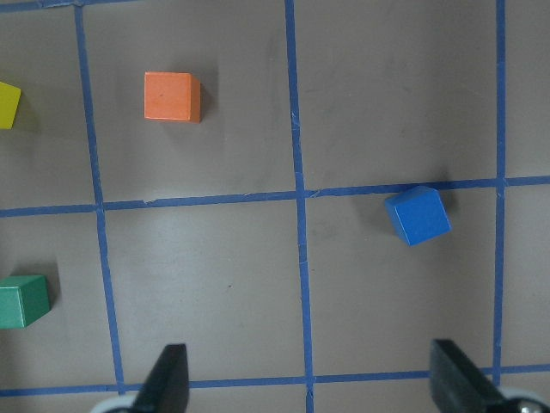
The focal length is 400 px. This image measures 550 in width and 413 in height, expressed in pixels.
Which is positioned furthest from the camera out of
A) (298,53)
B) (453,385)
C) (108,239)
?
(108,239)

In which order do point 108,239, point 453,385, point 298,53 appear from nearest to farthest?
point 453,385 → point 298,53 → point 108,239

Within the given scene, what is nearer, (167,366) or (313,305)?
(167,366)

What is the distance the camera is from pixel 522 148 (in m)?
0.47

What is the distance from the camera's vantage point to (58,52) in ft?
1.52

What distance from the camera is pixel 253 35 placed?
0.46 meters

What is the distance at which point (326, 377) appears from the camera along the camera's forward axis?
1.675ft

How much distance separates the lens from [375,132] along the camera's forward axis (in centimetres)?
46.8

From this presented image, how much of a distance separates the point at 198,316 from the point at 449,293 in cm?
31.3

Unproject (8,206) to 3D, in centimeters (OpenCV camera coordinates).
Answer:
(-33.1, -0.1, 49.1)

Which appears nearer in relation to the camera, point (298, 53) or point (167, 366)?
point (167, 366)

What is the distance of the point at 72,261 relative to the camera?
49.8cm

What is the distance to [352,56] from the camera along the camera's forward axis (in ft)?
1.50

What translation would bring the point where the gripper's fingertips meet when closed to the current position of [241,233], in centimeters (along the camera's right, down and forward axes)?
(-5.4, -2.5, 32.8)

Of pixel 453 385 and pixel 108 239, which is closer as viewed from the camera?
pixel 453 385

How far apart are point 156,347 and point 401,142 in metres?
0.40

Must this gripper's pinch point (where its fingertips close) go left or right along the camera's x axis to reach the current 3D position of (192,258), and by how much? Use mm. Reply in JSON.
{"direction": "left", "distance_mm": 115}

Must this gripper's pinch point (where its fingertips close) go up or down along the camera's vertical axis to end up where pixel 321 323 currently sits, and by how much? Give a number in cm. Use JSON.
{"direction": "down", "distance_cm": 8.9}

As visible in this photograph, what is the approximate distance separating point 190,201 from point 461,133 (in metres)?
0.33

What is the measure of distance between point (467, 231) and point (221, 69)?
35.0cm

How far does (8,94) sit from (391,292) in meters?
0.51

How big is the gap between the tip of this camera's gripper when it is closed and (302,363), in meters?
0.38

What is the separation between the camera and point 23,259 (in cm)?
49.9

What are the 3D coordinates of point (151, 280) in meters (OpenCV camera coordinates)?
(-0.156, 0.092, 0.499)

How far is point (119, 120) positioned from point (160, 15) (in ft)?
0.42

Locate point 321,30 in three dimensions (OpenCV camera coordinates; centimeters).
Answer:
(5.1, -20.0, 45.4)

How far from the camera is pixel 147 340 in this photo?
51.0 centimetres
